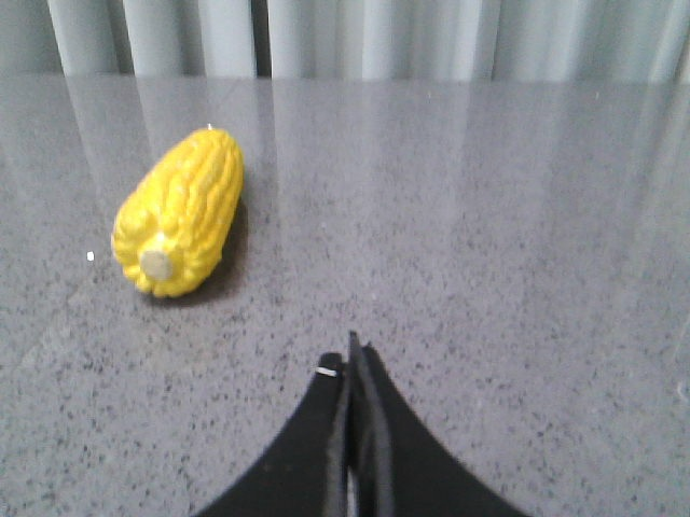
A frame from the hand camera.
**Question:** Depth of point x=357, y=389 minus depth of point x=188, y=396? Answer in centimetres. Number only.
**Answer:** -11.1

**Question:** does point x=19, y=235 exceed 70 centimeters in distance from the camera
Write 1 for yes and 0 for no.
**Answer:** 0

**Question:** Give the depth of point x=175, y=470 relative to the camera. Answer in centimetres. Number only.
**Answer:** 17.7

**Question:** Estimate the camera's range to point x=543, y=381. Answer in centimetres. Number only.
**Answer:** 21.4

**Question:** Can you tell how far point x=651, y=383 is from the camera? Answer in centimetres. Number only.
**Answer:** 21.3

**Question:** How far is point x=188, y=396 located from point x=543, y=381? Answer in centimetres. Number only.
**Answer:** 14.0

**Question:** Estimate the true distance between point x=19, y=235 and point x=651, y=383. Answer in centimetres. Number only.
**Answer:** 33.2

